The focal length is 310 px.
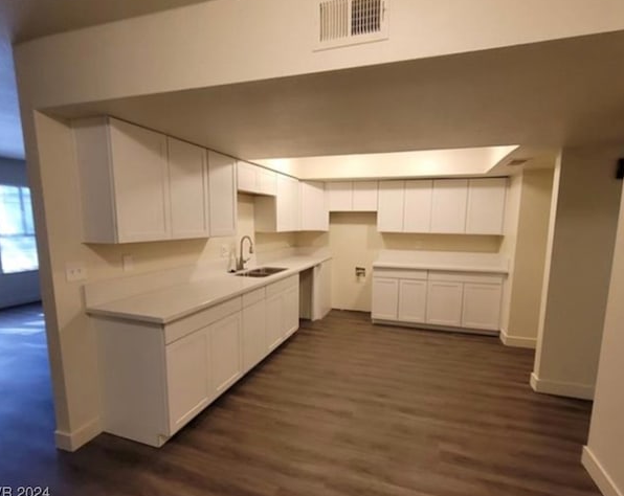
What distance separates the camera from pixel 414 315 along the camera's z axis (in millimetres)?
4317

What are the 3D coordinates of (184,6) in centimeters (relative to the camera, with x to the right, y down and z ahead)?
(-58, -110, 138)

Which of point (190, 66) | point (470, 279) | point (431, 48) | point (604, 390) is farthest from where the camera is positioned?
point (470, 279)

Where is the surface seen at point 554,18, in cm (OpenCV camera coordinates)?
(83, -79, 103)

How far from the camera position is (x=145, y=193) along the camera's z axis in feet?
7.25

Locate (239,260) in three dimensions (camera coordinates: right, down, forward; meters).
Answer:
(-0.89, 0.14, 3.77)

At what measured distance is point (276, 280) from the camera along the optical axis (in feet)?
11.1

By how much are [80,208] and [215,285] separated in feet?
4.02

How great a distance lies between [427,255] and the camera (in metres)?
4.69

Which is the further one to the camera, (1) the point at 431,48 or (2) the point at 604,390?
(2) the point at 604,390

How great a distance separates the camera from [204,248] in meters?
3.29

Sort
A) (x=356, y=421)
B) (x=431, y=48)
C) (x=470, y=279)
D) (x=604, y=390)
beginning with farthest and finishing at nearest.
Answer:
1. (x=470, y=279)
2. (x=356, y=421)
3. (x=604, y=390)
4. (x=431, y=48)

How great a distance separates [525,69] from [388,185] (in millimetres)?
3313

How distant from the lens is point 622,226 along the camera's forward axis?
1750 millimetres

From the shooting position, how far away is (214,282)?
3.07 meters

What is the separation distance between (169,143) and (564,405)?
389 centimetres

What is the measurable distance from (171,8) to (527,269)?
13.5 ft

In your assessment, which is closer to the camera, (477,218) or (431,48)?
(431,48)

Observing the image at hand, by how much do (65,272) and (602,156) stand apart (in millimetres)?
4051

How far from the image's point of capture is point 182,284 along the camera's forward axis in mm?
2934

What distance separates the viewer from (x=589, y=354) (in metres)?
2.63

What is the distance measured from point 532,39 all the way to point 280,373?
10.00ft

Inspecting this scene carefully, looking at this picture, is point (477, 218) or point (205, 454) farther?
point (477, 218)
